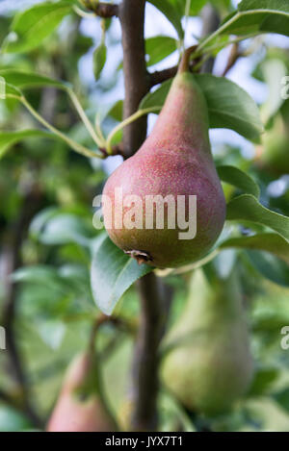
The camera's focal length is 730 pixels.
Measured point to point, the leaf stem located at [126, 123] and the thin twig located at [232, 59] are sixteen centimetres apart.
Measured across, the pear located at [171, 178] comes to five centimetres.
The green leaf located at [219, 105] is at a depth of forty centimetres.
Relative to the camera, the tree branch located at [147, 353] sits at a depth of fifty-three centimetres.
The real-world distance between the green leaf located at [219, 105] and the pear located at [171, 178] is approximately seven centimetres.
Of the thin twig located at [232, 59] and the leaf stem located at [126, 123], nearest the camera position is the leaf stem.
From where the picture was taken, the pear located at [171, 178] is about thirty-four centimetres away.
